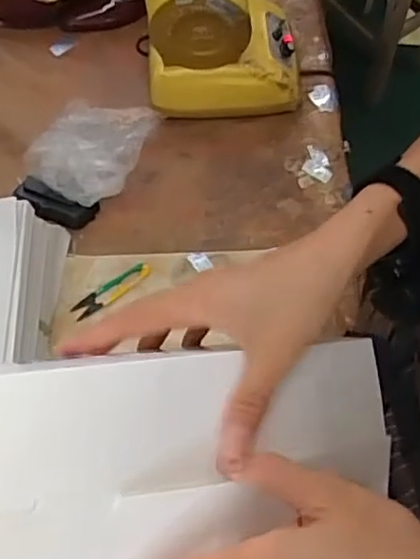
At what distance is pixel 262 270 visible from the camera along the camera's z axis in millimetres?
341

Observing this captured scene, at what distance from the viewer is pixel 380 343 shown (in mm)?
525

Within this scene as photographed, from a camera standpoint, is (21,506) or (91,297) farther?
(91,297)

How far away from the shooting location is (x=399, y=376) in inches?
19.69

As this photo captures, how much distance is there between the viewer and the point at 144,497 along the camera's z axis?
0.295 meters

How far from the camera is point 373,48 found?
1640 millimetres

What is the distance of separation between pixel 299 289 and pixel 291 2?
2.615ft

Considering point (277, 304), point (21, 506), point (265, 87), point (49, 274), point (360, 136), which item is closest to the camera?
point (21, 506)

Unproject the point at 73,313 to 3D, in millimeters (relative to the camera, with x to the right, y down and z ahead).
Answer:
(-158, 38, 769)

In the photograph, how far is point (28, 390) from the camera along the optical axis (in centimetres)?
28.5

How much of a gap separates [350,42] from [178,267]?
45.65 inches

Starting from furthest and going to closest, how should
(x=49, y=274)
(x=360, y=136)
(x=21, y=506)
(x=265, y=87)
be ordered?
(x=360, y=136), (x=265, y=87), (x=49, y=274), (x=21, y=506)

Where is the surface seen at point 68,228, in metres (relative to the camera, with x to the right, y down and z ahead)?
(-0.178, -0.068, 0.827)

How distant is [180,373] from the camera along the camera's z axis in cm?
31.4

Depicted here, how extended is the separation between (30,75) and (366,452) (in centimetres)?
77.7

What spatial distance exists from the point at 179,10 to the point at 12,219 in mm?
310

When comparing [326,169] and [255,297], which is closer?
[255,297]

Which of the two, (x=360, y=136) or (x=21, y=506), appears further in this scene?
(x=360, y=136)

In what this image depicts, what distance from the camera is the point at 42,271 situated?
737mm

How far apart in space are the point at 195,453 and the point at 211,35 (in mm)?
604

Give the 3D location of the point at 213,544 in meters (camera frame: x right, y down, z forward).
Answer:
(0.003, 0.124, 0.314)

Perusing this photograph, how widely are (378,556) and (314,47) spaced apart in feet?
2.670

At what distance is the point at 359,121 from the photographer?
1817 millimetres
